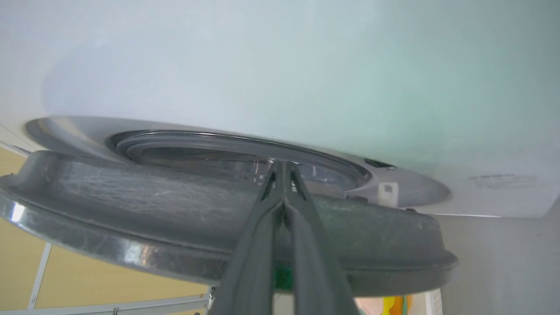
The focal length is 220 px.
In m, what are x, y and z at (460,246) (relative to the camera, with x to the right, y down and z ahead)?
(0.419, 0.212, 0.478)

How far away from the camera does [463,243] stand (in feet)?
1.558

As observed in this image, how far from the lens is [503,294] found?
1.320 ft

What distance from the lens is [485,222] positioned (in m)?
0.454

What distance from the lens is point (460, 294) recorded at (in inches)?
17.95

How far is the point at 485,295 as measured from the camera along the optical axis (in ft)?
1.389

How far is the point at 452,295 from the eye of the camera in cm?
46.5

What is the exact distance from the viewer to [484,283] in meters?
0.431

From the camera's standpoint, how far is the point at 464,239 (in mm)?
475

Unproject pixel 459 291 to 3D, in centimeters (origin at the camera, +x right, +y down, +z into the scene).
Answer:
(40.3, 30.4, 45.8)
